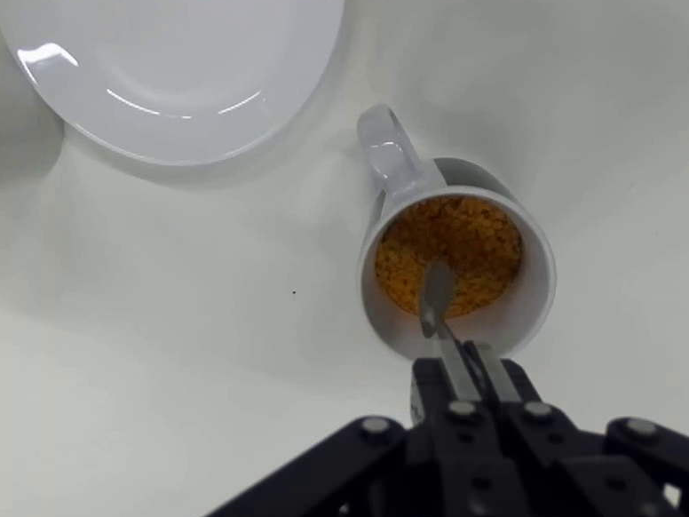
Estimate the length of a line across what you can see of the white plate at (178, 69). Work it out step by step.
Physical span: about 16.2 cm
Edge pixels: (29, 76), (320, 76)
Span in pixels = 320 - 29 = 291 px
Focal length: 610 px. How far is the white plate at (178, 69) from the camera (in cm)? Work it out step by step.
Depth = focal length * physical span / span in pixels = 610 * 16.2 / 291 = 34.0 cm
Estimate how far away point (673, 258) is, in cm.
35.8
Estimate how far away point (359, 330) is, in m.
0.394
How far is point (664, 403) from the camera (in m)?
0.394
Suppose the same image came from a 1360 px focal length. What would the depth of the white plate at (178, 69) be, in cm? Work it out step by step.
Depth = focal length * physical span / span in pixels = 1360 * 16.2 / 291 = 75.7 cm
